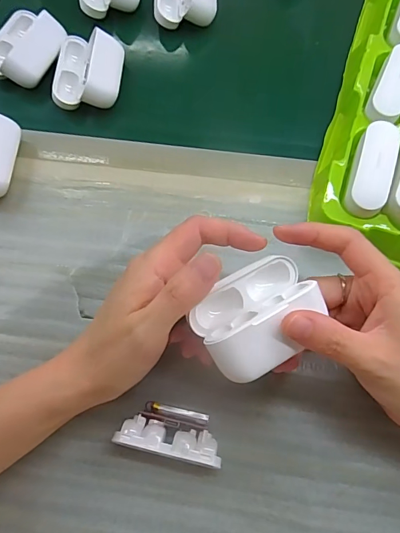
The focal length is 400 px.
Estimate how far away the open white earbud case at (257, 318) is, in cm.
20.4
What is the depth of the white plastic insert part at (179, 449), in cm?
23.5
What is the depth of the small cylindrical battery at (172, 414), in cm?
23.6
